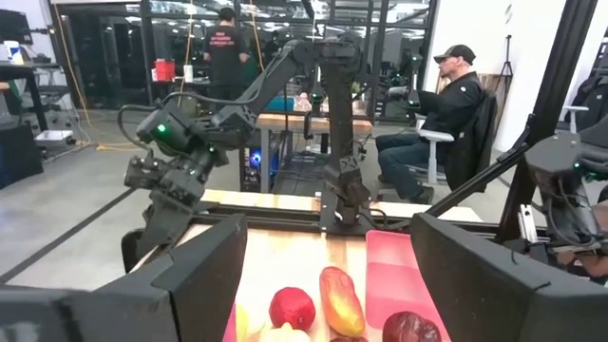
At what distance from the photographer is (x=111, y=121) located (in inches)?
182.26

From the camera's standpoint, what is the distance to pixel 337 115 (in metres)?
0.622

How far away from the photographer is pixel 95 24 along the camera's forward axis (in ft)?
13.897

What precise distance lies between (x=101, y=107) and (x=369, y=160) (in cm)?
408.3

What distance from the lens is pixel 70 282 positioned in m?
1.671

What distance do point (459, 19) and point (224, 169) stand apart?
3.534 m

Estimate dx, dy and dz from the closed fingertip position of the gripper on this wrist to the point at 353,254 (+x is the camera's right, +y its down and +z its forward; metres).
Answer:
(0.090, 0.150, 0.536)

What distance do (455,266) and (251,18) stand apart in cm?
453.0

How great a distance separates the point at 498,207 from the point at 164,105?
284.3 centimetres

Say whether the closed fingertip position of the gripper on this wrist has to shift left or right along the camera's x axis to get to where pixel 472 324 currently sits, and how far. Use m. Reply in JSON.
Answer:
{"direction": "right", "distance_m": 0.031}

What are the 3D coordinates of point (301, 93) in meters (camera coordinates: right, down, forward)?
(-0.029, -0.525, 2.014)

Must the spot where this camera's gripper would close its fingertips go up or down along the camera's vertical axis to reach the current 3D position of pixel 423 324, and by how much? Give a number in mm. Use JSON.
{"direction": "down", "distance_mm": 175}

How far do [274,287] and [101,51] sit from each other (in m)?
5.172

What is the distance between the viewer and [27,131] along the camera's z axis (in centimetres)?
283.3

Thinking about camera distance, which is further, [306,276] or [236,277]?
[306,276]

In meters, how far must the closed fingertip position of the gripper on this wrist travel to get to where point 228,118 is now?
0.449

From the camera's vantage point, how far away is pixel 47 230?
2118mm

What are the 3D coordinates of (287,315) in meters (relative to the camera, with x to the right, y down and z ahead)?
(-0.025, 0.193, 0.417)

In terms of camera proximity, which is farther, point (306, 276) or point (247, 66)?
point (247, 66)

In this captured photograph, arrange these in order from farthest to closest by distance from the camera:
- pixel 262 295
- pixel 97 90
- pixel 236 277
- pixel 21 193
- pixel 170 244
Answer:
pixel 97 90, pixel 21 193, pixel 170 244, pixel 262 295, pixel 236 277

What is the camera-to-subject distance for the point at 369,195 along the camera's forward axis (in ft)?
2.291

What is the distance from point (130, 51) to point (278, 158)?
3.259m

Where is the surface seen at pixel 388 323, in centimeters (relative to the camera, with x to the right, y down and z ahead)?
(11.1, 20.2, 41.3)

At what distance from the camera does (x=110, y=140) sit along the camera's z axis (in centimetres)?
393.6

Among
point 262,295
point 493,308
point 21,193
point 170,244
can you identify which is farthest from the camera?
point 21,193

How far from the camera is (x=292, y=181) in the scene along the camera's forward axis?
8.408 feet

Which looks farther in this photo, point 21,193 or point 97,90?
point 97,90
